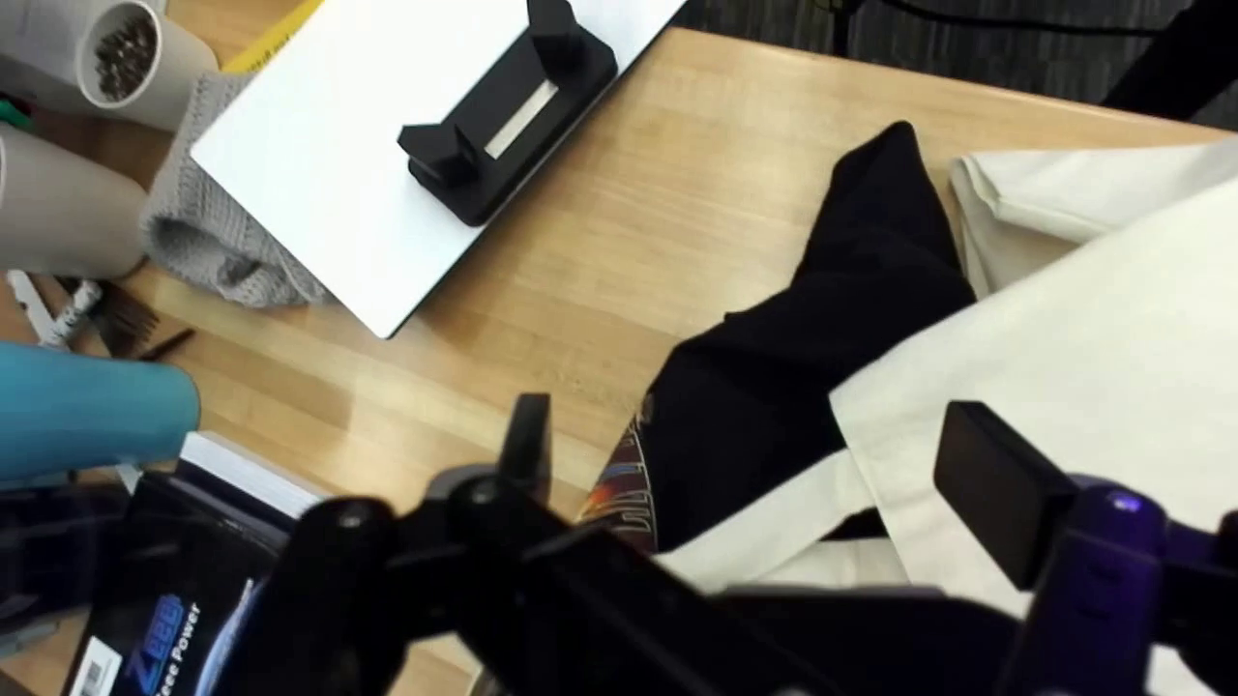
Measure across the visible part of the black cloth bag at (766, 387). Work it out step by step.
Real span: about 21.5 cm
Endpoints: (655, 514), (937, 195)
Span in the image = sqrt((937 - 655)^2 + (514 - 195)^2) = 426 px
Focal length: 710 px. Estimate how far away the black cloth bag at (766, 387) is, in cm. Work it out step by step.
Depth = focal length * real span / span in the image = 710 * 21.5 / 426 = 35.8 cm
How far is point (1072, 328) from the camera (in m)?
0.256
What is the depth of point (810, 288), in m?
0.333
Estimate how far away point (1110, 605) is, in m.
0.086
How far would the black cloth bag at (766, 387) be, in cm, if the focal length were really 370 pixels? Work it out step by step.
Depth = focal length * real span / span in the image = 370 * 21.5 / 426 = 18.7 cm
